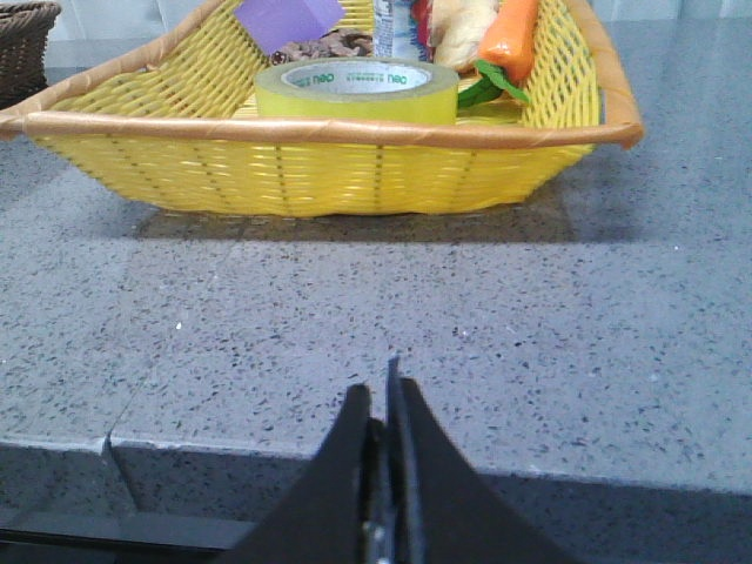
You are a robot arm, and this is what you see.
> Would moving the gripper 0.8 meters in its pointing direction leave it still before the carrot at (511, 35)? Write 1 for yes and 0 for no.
0
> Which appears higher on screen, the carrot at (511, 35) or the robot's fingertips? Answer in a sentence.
In the photo, the carrot at (511, 35) appears higher than the robot's fingertips.
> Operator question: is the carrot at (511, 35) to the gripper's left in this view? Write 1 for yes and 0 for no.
0
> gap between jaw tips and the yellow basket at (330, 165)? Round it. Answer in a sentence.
The gap between the jaw tips and the yellow basket at (330, 165) is about 17 centimeters.
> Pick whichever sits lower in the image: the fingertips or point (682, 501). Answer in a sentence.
In the image, point (682, 501) appears lower than the fingertips.
